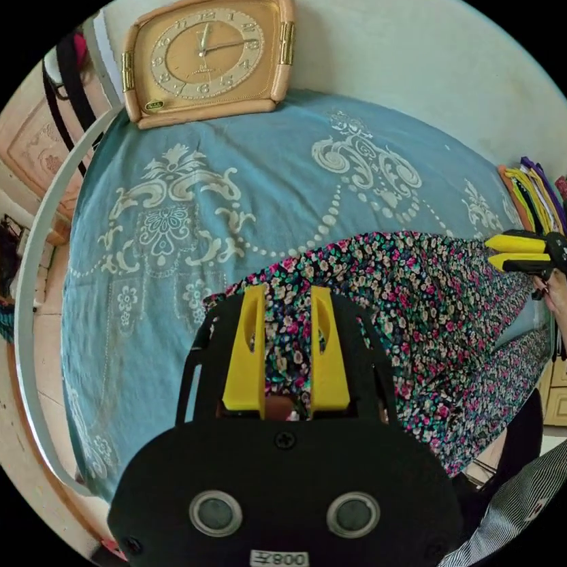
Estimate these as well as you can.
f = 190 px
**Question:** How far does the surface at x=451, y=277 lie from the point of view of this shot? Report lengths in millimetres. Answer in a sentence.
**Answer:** Seen from the camera, the surface at x=451, y=277 lies at a depth of 307 millimetres.

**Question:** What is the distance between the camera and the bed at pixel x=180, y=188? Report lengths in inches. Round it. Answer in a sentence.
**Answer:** The distance between the lens and the bed at pixel x=180, y=188 is 12 inches.

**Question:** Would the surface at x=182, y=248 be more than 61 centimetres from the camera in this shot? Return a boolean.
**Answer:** false

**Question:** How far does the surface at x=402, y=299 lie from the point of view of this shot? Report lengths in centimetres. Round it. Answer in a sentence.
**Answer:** Measured from the camera, the surface at x=402, y=299 is 28 centimetres away.

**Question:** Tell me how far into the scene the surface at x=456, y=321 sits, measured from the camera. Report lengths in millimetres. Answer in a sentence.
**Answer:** Seen from the camera, the surface at x=456, y=321 lies at a depth of 278 millimetres.

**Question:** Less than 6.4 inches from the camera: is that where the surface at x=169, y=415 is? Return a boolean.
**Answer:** false

